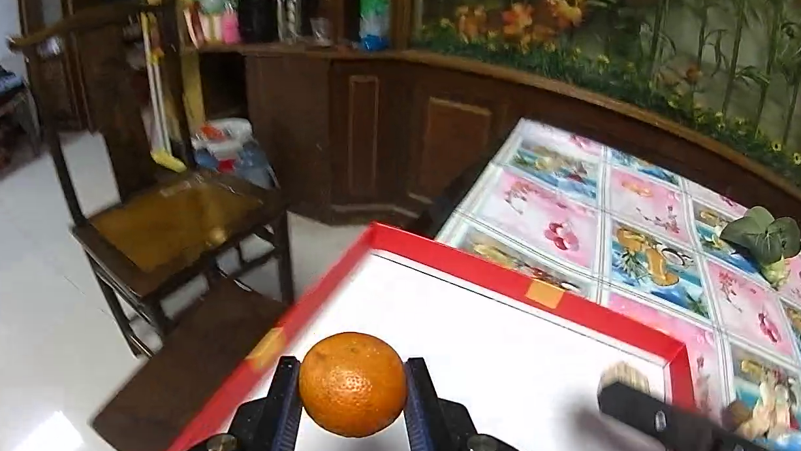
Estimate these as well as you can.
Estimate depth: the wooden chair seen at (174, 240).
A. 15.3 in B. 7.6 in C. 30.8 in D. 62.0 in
C
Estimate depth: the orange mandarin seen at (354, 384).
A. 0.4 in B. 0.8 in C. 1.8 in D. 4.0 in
D
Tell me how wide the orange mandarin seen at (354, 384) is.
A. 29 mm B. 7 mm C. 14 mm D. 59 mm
A
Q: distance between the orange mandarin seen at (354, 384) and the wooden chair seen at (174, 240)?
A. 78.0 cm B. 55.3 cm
A
